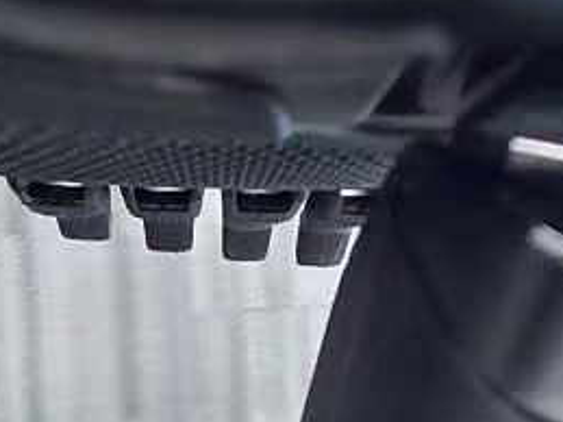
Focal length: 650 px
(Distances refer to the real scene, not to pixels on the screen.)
Question: How far is point (327, 162) from point (359, 112)? Tell me briefly.
Answer: approx 1.3 cm

Question: What's the range from the camera to point (42, 351)? Tell me briefly.
Answer: 68.5 cm or so.

Question: I'd like the distance from the camera to point (327, 162). Tell me briefly.
Answer: 6.6 cm.

Question: What's the distance to point (131, 144) from the camera position? Answer in a sentence.
Answer: Point (131, 144) sits about 6.4 cm away.

